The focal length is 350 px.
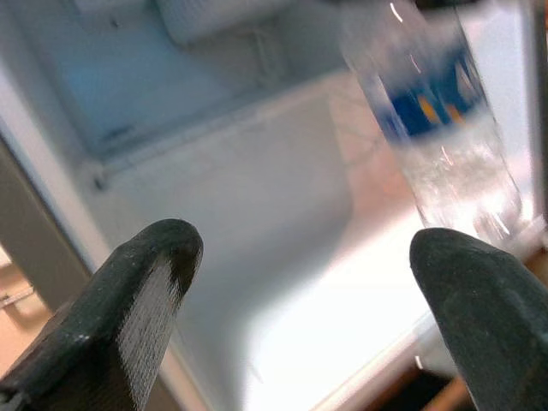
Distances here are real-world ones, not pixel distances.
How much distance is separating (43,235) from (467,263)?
0.150 metres

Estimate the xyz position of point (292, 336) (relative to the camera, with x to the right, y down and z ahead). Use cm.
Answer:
(1.3, 11.8, 31.2)

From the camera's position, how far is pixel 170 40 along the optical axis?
0.472 meters

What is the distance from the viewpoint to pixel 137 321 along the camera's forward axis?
0.211ft

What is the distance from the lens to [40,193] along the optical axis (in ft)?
0.447

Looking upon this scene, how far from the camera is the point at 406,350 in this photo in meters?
0.271

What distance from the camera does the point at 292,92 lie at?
414 mm

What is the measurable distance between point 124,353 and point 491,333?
69 mm

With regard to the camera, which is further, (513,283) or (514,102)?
(514,102)

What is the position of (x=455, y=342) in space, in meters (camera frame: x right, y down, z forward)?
(0.042, 0.033, 0.082)

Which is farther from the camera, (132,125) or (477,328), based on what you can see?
(132,125)

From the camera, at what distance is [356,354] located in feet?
0.913

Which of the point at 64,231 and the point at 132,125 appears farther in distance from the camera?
the point at 132,125

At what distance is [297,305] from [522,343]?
11.68 inches

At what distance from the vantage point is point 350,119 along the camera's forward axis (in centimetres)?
45.2

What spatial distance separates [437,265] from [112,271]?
0.243 feet

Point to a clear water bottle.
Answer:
(431, 121)

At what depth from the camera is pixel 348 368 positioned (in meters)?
0.271
